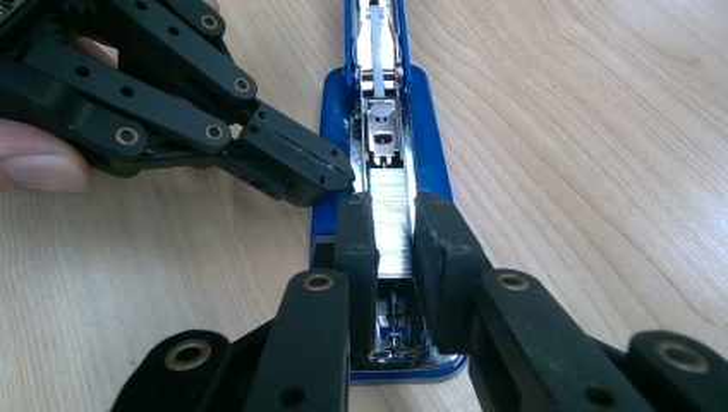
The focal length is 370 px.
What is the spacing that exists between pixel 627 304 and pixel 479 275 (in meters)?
0.105

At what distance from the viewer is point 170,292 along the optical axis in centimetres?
14.4

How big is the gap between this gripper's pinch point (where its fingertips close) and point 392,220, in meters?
0.010

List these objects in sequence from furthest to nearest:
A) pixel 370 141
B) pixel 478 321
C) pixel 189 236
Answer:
pixel 189 236
pixel 370 141
pixel 478 321

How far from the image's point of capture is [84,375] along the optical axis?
0.133 meters

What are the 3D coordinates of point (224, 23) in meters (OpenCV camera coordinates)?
(-0.044, -0.058, 0.118)

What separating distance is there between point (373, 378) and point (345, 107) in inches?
4.22

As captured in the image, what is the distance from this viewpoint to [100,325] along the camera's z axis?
140 millimetres

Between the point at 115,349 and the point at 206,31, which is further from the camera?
the point at 115,349

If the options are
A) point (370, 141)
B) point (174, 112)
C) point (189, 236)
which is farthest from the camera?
point (189, 236)

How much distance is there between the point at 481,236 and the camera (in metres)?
0.151

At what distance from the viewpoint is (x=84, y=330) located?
139mm

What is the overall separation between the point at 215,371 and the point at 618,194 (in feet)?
0.556

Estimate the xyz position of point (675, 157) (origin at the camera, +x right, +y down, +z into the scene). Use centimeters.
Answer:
(13.9, -2.2, 16.5)

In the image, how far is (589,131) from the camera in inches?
6.74

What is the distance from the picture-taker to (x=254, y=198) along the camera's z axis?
0.160m

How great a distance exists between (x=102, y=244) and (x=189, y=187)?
4.1 cm

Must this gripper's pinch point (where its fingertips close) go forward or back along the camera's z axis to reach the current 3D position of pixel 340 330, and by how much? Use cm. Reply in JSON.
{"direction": "back", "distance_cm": 5.4}

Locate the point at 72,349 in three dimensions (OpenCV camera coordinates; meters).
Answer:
(-0.107, 0.053, 0.137)

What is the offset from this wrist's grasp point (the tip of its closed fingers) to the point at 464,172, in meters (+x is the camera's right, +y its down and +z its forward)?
(0.035, -0.021, 0.051)

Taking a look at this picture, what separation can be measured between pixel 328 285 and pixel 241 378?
0.069 feet

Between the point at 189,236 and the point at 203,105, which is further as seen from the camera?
the point at 189,236

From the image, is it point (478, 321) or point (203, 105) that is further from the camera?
point (203, 105)

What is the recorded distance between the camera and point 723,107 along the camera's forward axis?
0.575 ft

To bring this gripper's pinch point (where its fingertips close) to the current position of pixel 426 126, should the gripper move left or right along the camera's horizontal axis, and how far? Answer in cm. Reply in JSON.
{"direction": "right", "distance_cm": 1.8}

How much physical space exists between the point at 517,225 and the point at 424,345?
0.252 feet

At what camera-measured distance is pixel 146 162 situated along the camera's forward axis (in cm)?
10.3
